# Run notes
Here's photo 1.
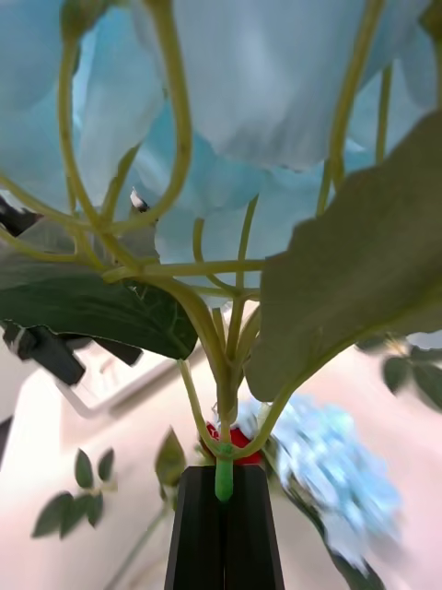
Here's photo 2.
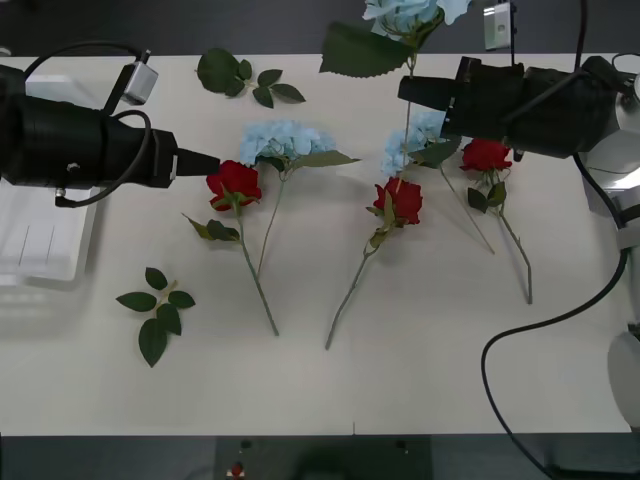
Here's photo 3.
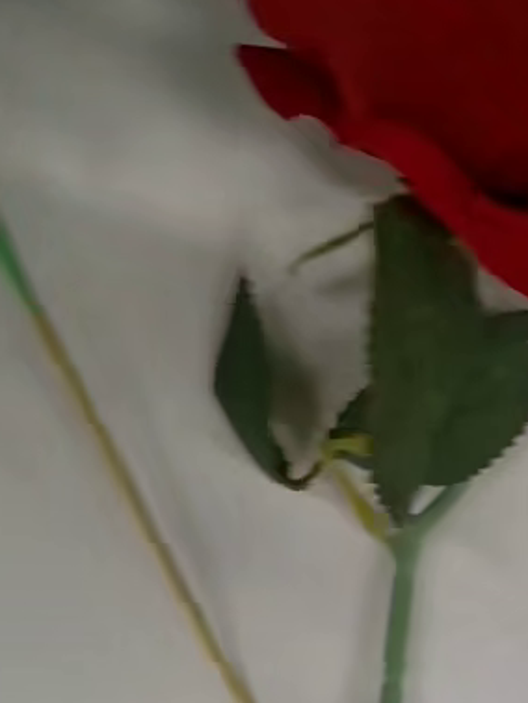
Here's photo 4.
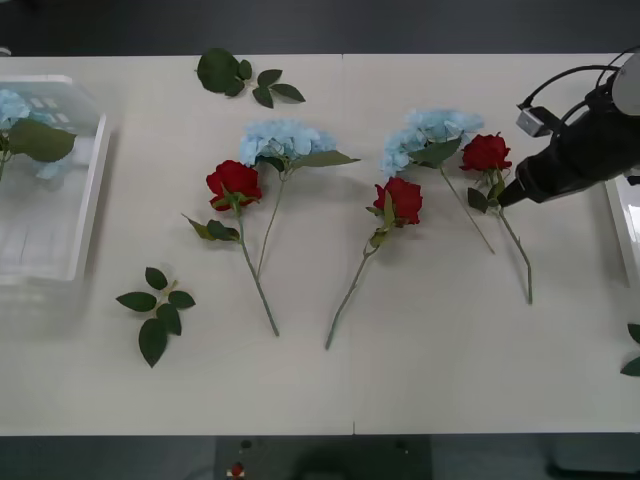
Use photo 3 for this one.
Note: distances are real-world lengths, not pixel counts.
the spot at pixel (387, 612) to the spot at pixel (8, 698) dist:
12.6 cm
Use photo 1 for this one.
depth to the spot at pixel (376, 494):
29.1 cm
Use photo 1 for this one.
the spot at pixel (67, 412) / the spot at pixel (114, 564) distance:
38.4 cm
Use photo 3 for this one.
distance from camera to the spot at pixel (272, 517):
18.5 cm
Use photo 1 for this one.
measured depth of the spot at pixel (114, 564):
40.4 cm
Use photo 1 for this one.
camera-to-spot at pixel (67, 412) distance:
73.2 cm
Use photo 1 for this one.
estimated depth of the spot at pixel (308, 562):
31.6 cm
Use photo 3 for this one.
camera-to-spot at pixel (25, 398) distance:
19.9 cm
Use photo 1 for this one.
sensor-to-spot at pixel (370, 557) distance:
29.8 cm
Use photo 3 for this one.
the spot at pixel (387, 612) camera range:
18.1 cm
